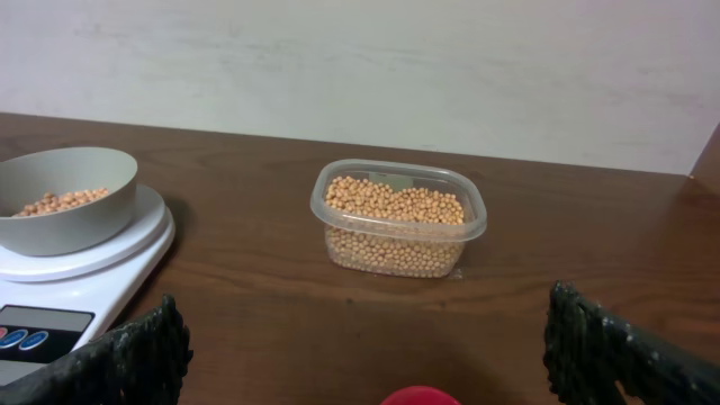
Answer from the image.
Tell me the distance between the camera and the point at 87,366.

0.067 m from the camera.

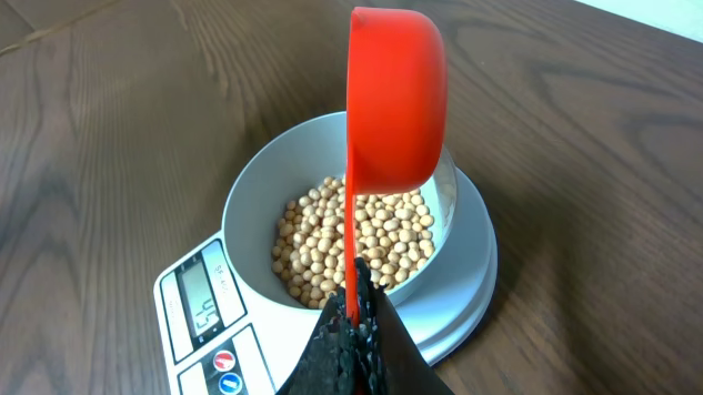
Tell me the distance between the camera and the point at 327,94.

0.365 m from the camera.

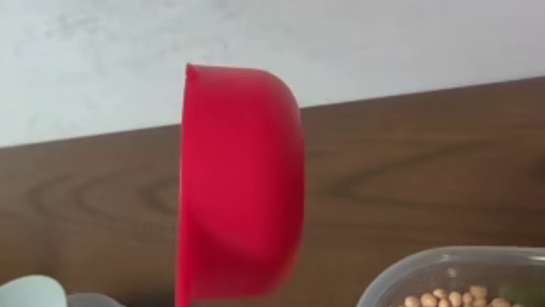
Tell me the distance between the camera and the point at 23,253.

0.556 m from the camera.

